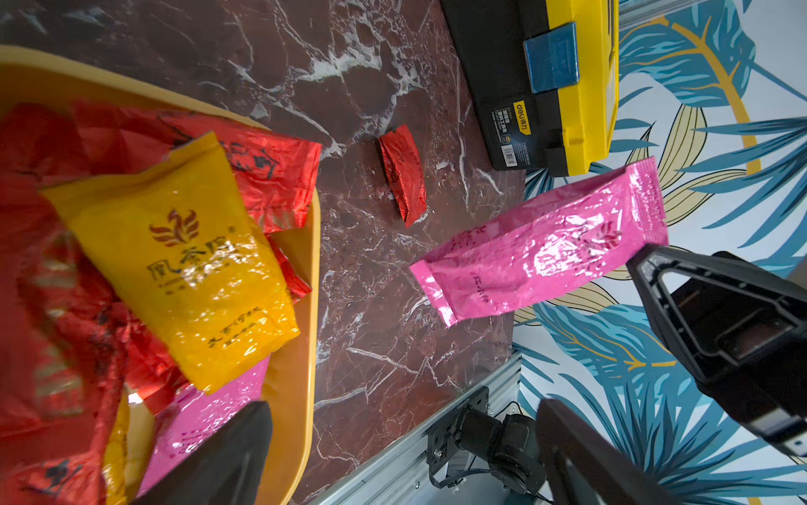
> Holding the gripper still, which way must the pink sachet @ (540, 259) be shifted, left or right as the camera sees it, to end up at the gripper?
Left.
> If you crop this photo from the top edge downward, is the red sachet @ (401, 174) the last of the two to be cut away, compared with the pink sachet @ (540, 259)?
No.
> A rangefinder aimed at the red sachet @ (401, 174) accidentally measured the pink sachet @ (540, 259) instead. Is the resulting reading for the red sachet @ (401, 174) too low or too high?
Too low.
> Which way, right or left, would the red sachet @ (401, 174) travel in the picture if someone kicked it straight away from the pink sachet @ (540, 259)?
Left.
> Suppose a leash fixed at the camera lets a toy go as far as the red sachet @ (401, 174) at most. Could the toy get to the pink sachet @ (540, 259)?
Yes.
